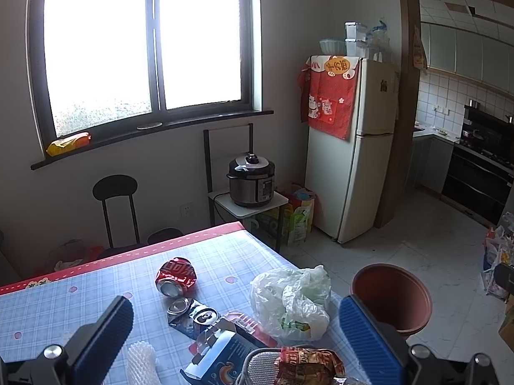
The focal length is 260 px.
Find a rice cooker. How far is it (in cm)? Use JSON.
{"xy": [252, 173], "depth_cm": 139.9}
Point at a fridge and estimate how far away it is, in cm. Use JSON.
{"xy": [346, 169], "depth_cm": 159.4}
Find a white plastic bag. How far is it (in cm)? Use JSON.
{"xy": [289, 299], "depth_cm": 47.8}
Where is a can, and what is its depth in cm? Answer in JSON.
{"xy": [175, 276], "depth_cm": 62.3}
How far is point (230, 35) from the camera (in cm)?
141.2
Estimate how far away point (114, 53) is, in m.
1.10
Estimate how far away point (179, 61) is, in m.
1.34
